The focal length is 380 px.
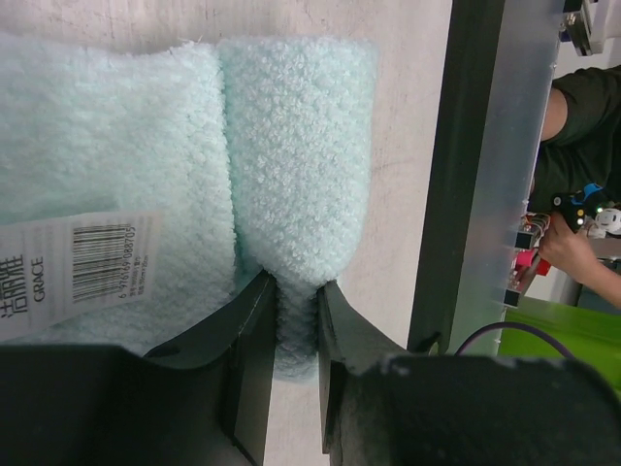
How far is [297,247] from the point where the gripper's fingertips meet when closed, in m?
0.03

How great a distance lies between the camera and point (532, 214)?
0.85m

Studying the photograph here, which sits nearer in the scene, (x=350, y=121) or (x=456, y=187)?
(x=350, y=121)

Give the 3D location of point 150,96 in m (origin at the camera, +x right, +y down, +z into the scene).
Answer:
(-0.043, -0.038, 0.103)

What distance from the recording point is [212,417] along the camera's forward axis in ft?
0.18

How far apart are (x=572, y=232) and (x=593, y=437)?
0.91 metres

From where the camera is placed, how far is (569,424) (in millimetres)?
29

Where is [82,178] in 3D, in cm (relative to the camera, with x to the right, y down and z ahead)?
(-5.8, -1.5, 9.8)

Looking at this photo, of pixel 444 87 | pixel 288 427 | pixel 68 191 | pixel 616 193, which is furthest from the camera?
pixel 616 193

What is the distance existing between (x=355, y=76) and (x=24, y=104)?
8.5 centimetres

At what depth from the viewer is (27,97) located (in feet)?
0.28

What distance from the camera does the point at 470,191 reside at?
15.82 inches

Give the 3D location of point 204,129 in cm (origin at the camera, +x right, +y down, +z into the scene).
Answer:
(-3.1, -3.2, 11.3)

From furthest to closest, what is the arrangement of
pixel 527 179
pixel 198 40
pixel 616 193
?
pixel 616 193
pixel 527 179
pixel 198 40

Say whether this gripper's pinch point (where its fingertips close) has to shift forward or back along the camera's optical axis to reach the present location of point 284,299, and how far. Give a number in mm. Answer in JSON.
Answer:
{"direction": "back", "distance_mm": 20}

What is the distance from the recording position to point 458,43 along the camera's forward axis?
0.959 feet

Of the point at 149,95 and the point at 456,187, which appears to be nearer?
the point at 149,95

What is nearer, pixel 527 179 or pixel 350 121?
pixel 350 121

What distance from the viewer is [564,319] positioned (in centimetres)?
102.7

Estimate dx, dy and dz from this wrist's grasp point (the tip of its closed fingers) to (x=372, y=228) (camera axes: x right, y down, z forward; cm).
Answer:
(4.5, -2.3, 9.1)

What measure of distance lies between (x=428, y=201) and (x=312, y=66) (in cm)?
22.6

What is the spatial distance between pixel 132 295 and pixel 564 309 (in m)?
1.26

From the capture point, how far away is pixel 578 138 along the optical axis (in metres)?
0.92

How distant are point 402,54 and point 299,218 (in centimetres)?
15.8

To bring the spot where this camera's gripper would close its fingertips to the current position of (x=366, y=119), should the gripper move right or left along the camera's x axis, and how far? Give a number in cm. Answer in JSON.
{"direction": "right", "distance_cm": 2.3}

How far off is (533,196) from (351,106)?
921mm

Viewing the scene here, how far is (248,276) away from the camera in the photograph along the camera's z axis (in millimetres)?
138
